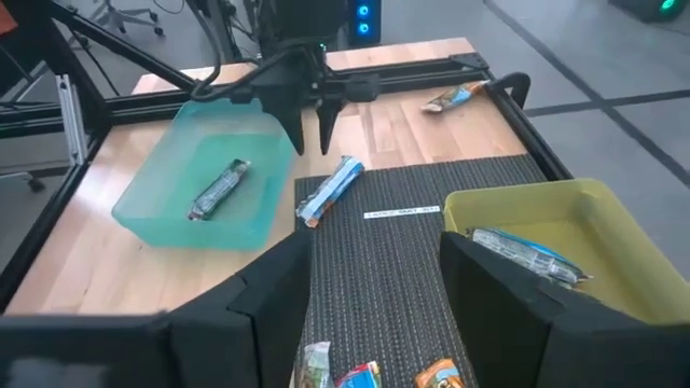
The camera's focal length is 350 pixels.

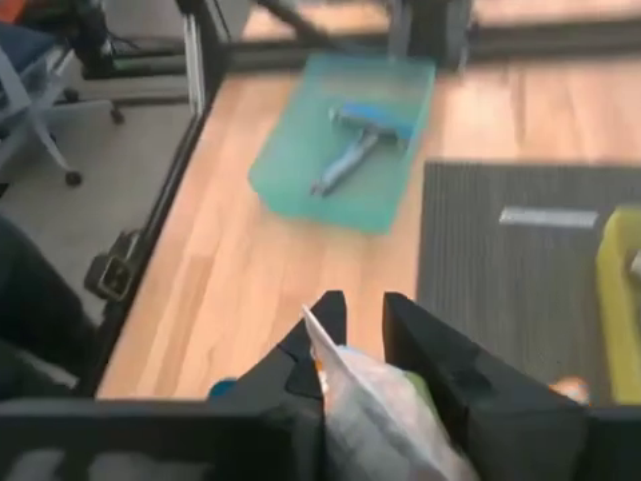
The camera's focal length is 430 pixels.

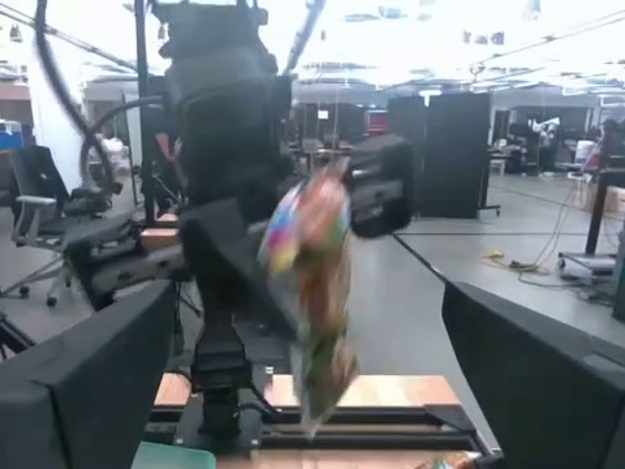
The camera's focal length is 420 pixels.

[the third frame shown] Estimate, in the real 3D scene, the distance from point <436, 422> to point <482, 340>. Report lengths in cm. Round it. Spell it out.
Sixty-five centimetres.

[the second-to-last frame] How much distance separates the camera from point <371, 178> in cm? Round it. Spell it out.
Fifty-eight centimetres.

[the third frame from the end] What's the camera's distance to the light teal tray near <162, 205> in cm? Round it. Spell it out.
Fifty-one centimetres.

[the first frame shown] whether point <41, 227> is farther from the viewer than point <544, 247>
Yes.

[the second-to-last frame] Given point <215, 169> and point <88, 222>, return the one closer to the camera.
Point <215, 169>.

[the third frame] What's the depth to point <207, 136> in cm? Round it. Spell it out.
Twenty-three centimetres.

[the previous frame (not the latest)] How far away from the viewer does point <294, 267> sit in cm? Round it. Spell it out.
Fifty-three centimetres.

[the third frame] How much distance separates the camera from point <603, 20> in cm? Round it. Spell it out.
Five hundred thirteen centimetres.

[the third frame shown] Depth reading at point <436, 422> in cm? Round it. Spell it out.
Sixty-seven centimetres.

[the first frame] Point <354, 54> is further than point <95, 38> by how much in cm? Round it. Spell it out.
Twenty-four centimetres.

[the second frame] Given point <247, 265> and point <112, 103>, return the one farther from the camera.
Point <112, 103>.

